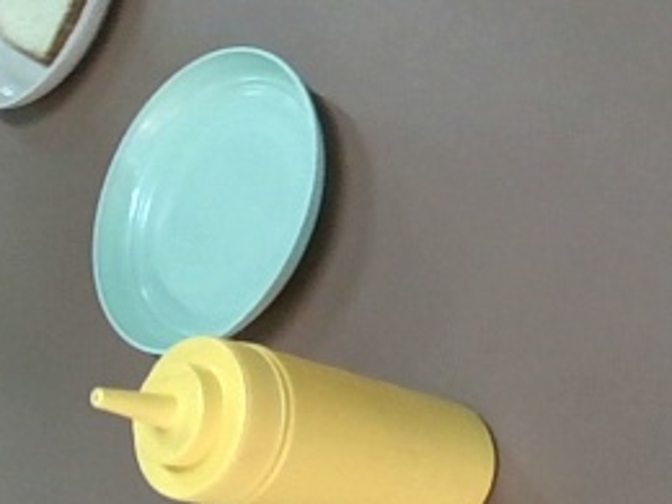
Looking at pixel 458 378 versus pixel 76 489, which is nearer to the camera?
pixel 458 378

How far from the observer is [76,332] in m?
0.728

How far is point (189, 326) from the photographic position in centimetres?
63.0

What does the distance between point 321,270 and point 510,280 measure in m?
0.131

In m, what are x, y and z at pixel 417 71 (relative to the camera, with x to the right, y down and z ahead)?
(0.048, -0.102, 0.580)

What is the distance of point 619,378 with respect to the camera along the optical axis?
0.439 m

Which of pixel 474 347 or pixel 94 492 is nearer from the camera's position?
pixel 474 347

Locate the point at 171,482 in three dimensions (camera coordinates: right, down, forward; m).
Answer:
(-0.059, 0.085, 0.371)

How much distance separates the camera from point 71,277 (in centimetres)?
75.2

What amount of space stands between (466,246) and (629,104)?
10.9 cm

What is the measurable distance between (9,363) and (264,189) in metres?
0.272

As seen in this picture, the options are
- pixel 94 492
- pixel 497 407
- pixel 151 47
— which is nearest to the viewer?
pixel 497 407

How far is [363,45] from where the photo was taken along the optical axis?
0.616m

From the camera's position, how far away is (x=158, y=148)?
70.2cm

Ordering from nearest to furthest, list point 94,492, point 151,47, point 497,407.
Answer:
point 497,407
point 94,492
point 151,47

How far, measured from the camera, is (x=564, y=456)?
1.463ft

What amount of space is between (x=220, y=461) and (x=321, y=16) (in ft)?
1.204

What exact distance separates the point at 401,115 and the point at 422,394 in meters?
0.183

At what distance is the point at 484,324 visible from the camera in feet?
1.629

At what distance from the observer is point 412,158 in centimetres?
56.3

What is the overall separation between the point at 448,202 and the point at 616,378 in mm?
143

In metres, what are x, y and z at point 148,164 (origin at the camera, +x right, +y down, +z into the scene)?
(-0.124, -0.058, 0.705)
